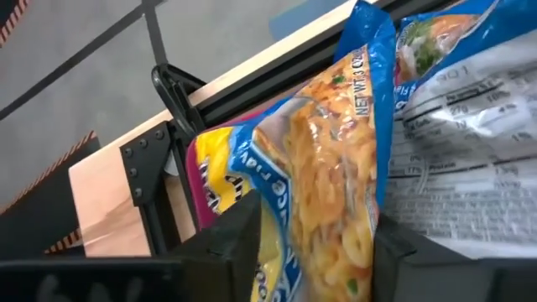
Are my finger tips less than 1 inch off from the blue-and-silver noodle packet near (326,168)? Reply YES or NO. NO
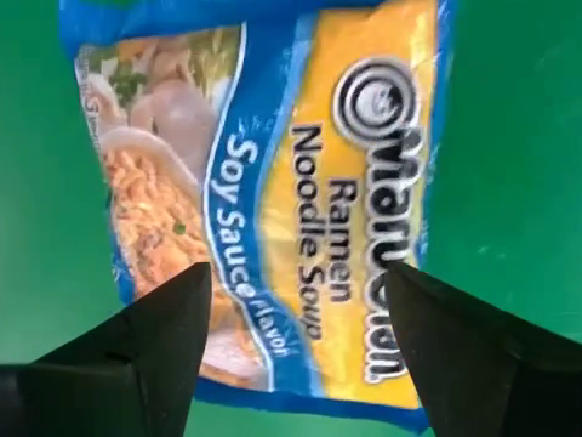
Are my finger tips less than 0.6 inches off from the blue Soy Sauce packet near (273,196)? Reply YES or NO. NO
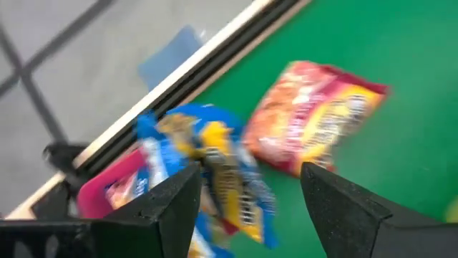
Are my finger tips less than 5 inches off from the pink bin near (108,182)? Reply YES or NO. NO
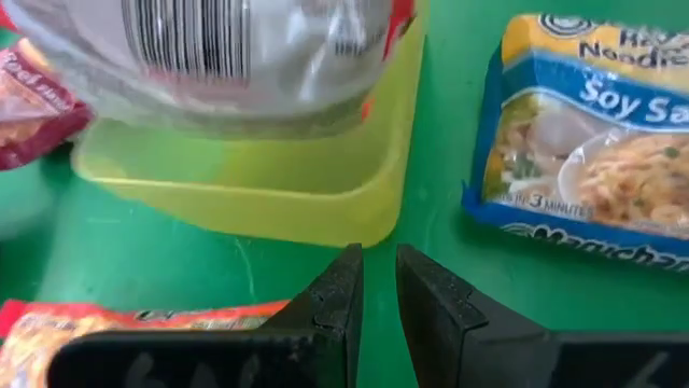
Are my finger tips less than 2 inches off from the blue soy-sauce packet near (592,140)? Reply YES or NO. NO
